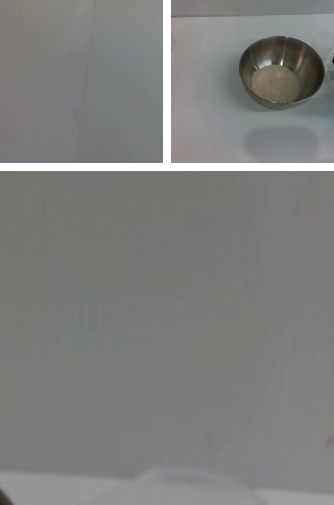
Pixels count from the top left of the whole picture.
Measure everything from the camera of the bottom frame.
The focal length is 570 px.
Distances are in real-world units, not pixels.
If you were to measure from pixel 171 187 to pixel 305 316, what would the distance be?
0.423 ft

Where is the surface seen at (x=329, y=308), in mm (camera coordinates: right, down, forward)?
(114, -21, 398)

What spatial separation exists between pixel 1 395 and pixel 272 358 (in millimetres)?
205

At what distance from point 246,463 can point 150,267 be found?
0.17m

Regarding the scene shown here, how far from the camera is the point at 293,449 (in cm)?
43.1

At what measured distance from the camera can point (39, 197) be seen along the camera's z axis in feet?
1.29

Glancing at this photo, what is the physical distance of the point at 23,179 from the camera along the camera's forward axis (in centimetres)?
39.2

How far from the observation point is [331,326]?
1.317ft

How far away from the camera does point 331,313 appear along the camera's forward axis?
1.308 feet

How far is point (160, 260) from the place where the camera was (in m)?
0.40

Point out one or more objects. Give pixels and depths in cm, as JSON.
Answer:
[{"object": "pale wall", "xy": [183, 283], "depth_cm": 40.2}]

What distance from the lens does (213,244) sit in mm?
392

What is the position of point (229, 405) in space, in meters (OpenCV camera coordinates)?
(0.046, 0.050, 0.426)

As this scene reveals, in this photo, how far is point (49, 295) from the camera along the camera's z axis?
0.41m

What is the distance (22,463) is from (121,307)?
15.0cm
